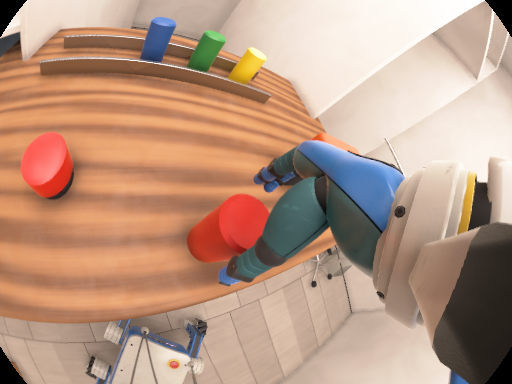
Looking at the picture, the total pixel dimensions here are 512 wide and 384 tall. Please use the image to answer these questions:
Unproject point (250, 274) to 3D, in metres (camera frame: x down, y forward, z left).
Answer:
(0.055, 0.111, 0.004)

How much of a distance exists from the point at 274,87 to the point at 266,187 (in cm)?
51.5

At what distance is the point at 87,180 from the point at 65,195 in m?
0.038

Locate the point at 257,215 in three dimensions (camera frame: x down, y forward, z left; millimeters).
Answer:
(21, 158, -1)

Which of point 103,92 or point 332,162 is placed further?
point 103,92

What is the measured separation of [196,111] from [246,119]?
0.122m

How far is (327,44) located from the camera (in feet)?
1.731

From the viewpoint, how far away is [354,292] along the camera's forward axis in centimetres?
153.7

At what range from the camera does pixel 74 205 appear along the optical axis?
138 mm

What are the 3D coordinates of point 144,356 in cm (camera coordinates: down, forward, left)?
(55.4, 33.8, 37.6)

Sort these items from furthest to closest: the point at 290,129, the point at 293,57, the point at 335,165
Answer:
1. the point at 293,57
2. the point at 290,129
3. the point at 335,165

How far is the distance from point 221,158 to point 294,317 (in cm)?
134.3

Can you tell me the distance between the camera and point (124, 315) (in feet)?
0.427

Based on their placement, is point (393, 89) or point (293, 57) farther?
point (393, 89)

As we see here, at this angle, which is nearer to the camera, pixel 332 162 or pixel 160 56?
pixel 332 162

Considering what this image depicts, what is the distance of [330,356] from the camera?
0.923m

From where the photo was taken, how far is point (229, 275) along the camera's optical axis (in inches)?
4.59

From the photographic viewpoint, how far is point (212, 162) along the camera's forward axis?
0.289 metres

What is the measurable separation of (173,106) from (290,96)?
0.485m

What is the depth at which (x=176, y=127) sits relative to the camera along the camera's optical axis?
0.272m

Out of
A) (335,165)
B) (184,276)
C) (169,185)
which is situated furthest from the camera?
(169,185)

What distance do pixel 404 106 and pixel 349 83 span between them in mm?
880

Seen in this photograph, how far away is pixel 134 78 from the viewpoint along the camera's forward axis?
250mm
